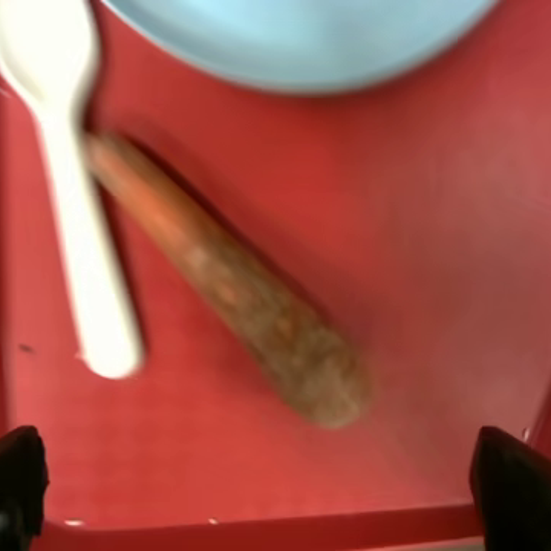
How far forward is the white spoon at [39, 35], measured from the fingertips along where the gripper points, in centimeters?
roughly 10.4 cm
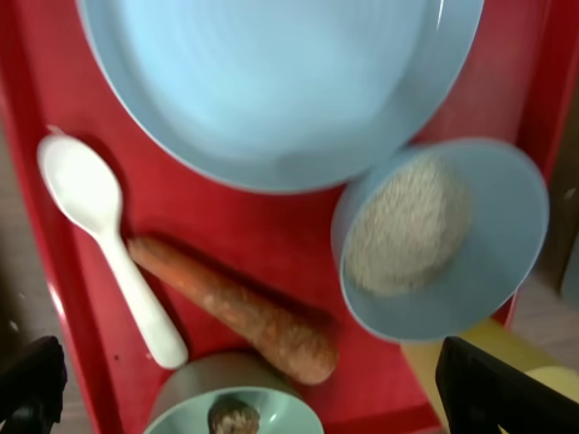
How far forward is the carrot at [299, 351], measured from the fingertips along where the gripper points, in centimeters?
roughly 10.4 cm
